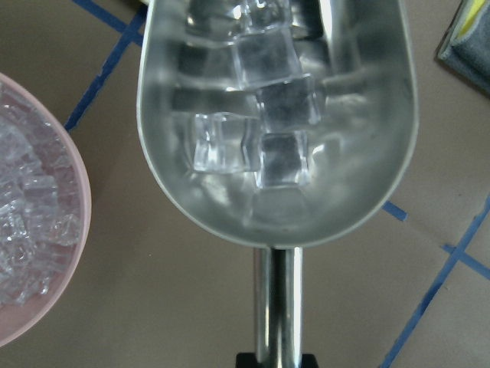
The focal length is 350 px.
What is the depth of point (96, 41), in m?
0.317
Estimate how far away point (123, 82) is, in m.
0.322
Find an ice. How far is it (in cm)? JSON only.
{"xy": [283, 149], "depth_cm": 14.2}
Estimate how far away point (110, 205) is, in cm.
32.8
